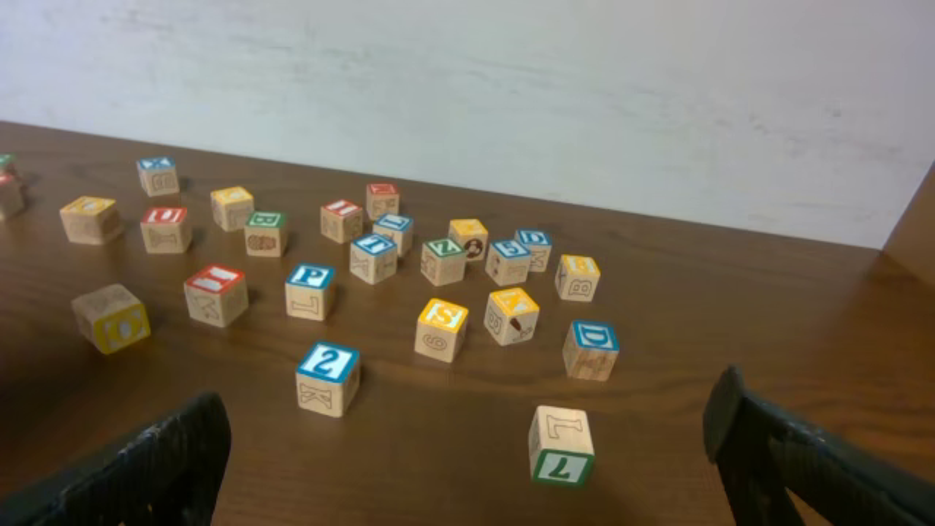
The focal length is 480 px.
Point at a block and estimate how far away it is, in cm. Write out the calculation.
Location: (108, 309)
Endpoints: (101, 290), (123, 347)
Span in the image = sqrt((123 - 101)^2 + (347 - 290)^2) = 61 px
True span ≈ 4.1 cm
Depth = focal length * true span / span in the image = 480 * 4.1 / 61 = 32.3 cm
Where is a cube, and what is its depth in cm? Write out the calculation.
Location: (560, 430)
Endpoints: (561, 408), (561, 484)
Span in the image = 484 - 408 = 76 px
True span ≈ 4.2 cm
Depth = focal length * true span / span in the image = 480 * 4.2 / 76 = 26.5 cm
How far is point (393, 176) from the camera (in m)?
0.621
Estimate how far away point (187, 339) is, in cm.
32.8
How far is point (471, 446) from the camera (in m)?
0.287
